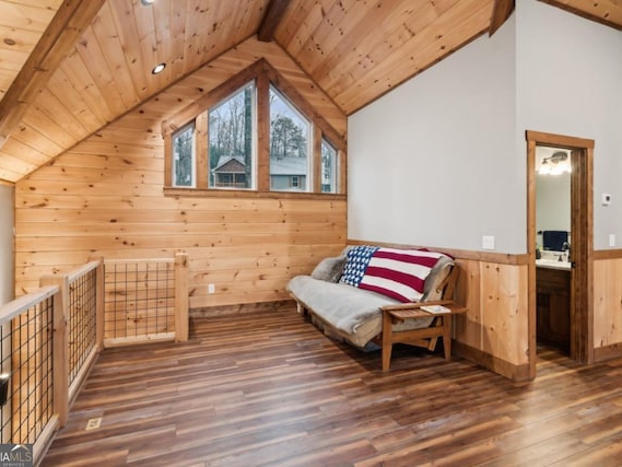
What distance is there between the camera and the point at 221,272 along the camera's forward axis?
15.8ft

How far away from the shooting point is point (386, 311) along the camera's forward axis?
9.88 feet

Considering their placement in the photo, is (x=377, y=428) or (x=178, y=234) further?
(x=178, y=234)

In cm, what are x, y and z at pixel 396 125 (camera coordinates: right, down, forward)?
(102, -129, 433)

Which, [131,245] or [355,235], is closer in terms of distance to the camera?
[131,245]

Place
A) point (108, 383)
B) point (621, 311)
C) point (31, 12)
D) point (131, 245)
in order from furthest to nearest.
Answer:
point (131, 245)
point (621, 311)
point (108, 383)
point (31, 12)

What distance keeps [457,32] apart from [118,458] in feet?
13.2

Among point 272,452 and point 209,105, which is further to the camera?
point 209,105

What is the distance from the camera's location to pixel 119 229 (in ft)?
14.4

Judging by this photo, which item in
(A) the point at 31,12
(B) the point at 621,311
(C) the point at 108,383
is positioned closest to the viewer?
(A) the point at 31,12

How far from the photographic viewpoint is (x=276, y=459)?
1942mm

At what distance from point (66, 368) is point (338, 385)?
184 cm

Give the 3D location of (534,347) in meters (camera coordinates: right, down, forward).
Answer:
(1.80, 0.92, 2.94)

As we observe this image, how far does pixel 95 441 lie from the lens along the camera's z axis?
208 cm

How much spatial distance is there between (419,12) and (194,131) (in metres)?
2.97

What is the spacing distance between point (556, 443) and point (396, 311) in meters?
1.32

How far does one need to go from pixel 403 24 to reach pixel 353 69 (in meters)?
1.05

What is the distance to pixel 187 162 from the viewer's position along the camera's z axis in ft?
15.6

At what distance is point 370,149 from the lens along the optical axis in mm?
4883

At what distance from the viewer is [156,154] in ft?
14.8

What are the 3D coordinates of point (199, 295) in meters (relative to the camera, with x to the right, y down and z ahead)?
(-1.44, 0.81, 4.73)

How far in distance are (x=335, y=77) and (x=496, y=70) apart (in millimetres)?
2336

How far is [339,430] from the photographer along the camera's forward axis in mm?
2201
